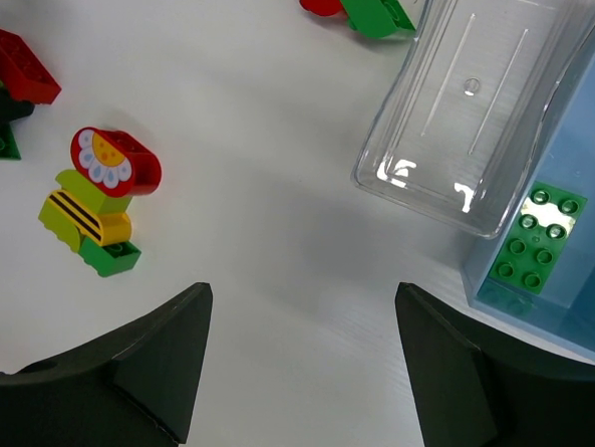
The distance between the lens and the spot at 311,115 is 279 millimetres.
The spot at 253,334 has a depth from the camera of 312 millimetres.
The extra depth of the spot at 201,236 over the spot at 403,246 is 49 millimetres.
